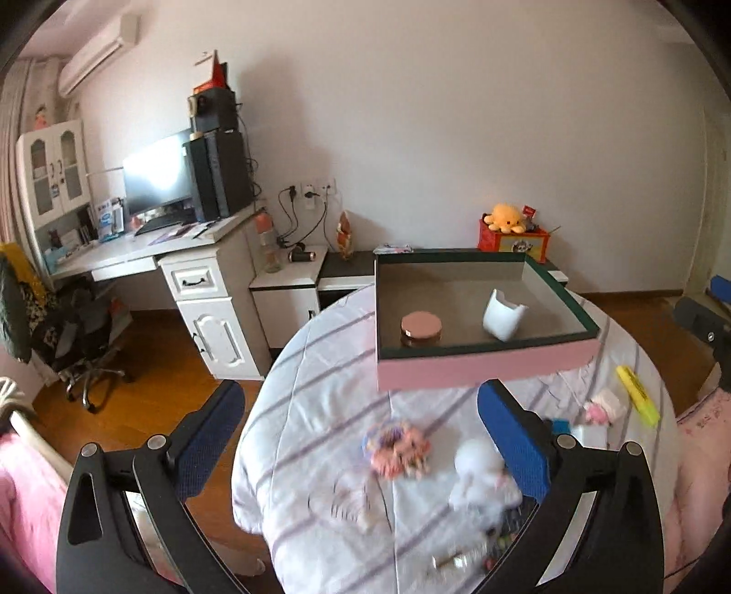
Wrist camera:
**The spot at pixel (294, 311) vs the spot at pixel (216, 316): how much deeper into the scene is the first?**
About 16.4 centimetres

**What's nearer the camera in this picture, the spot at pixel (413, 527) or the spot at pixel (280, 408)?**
The spot at pixel (413, 527)

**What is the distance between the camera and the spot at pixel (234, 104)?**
About 95.1 centimetres

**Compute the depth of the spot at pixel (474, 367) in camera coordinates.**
About 27.1 centimetres

